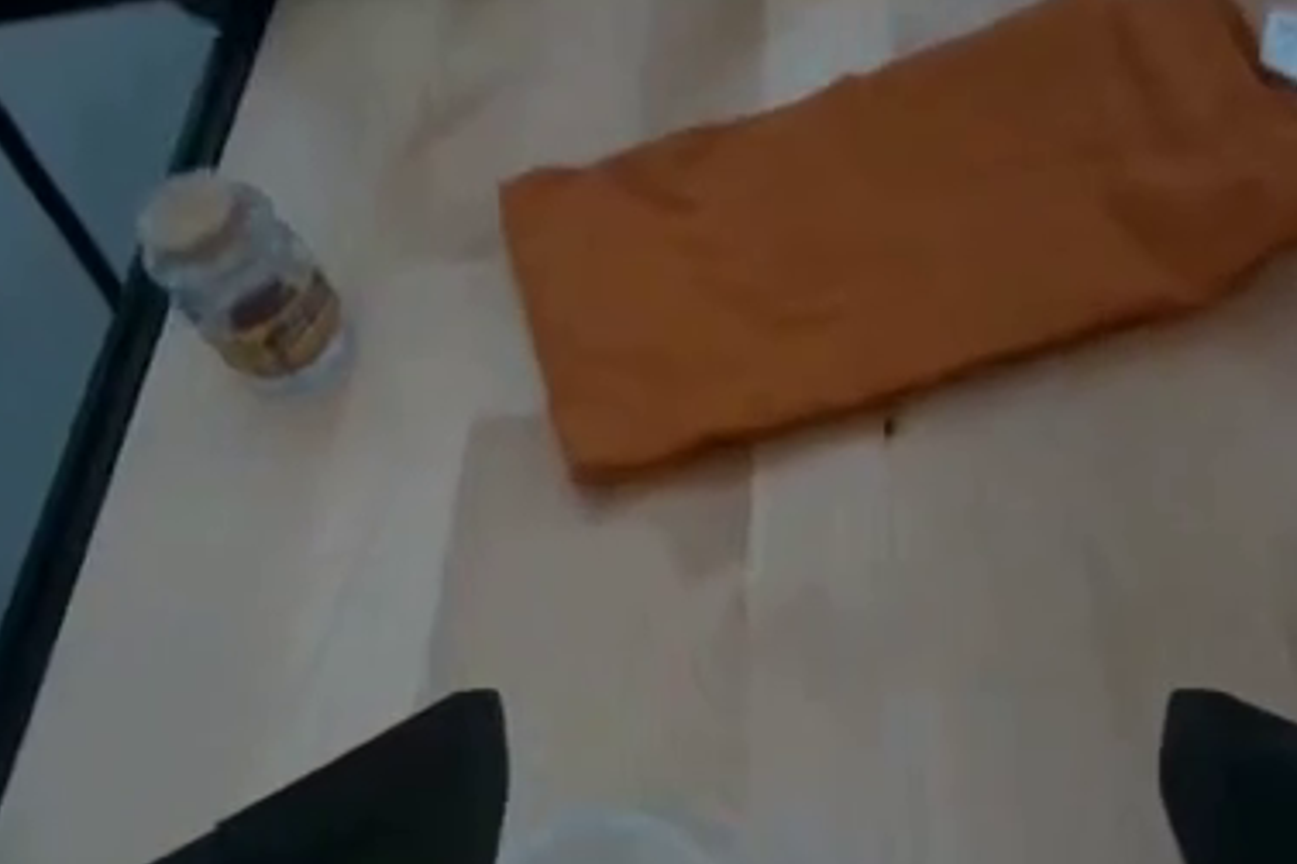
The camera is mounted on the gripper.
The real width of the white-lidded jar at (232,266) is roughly 3.8cm.
